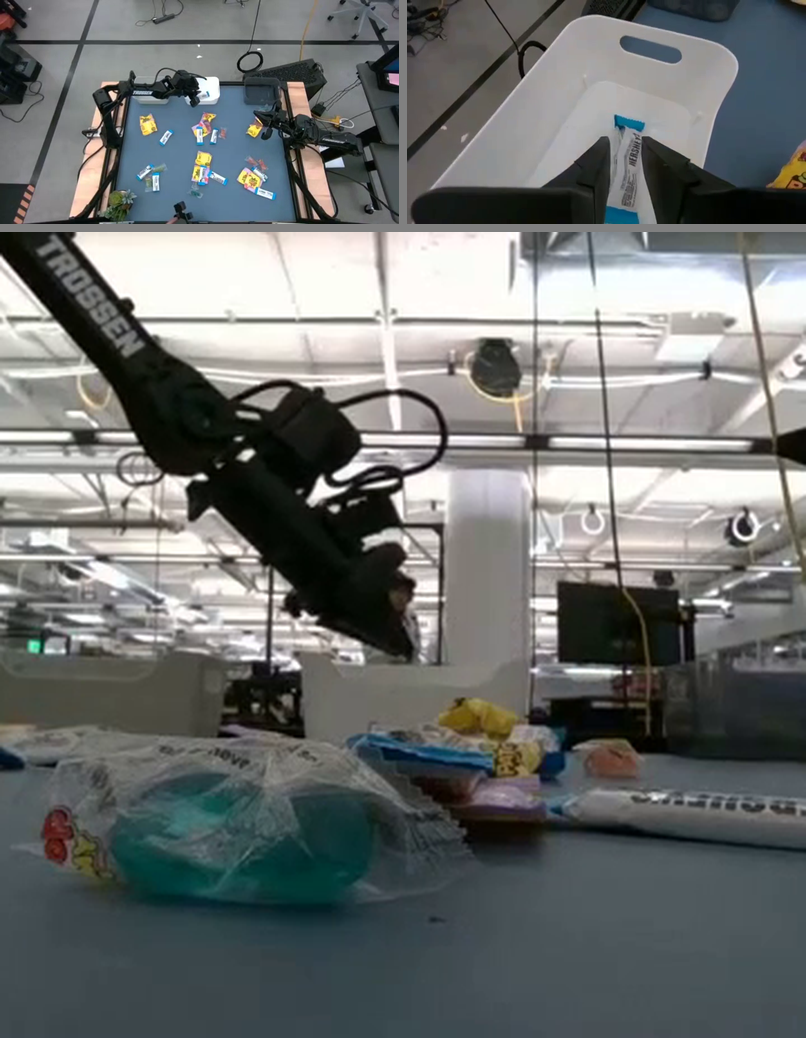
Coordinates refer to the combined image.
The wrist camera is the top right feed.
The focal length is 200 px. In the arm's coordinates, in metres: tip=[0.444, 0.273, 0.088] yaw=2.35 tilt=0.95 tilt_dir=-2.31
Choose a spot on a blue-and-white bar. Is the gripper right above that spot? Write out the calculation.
Blue-and-white bar: pixel (626, 163)
Spot straight below the gripper: (627, 179)
Offset right in the image: about 0.000 m
Offset up in the image: about 0.013 m
Image right, in the arm's axes = (cos(yaw), sin(yaw)) = (cos(2.35), sin(2.35)) = (-0.703, 0.711)
Image up, in the arm's axes = (-sin(yaw), cos(yaw)) = (-0.711, -0.703)
Move = offset right * image right + offset up * image up = 0.000 * (-0.703, 0.711) + 0.013 * (-0.711, -0.703) = (-0.009, -0.009) m
Target = tip + move = (0.444, 0.273) + (-0.009, -0.009) = (0.435, 0.264) m
Distance to move = sqrt((-0.009)^2 + (-0.009)^2) = 0.013 m
Lined up (within 0.02 m)? 0.013 < 0.02, so yes
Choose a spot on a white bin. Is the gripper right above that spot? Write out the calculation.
White bin: pixel (706, 93)
Spot straight below the gripper: (627, 179)
Offset right in the image: about 0.070 m
Offset up in the image: about 0.062 m
Image right, in the arm's axes = (cos(yaw), sin(yaw)) = (cos(2.35), sin(2.35)) = (-0.703, 0.711)
Image up, in the arm's axes = (-sin(yaw), cos(yaw)) = (-0.711, -0.703)
Move = offset right * image right + offset up * image up = 0.070 * (-0.703, 0.711) + 0.062 * (-0.711, -0.703) = (-0.093, 0.006) m
Target = tip + move = (0.444, 0.273) + (-0.093, 0.006) = (0.351, 0.279) m
Distance to move = sqrt((-0.093)^2 + 0.006^2) = 0.093 m
Lined up (within 0.02 m)? 0.093 >= 0.02, so no
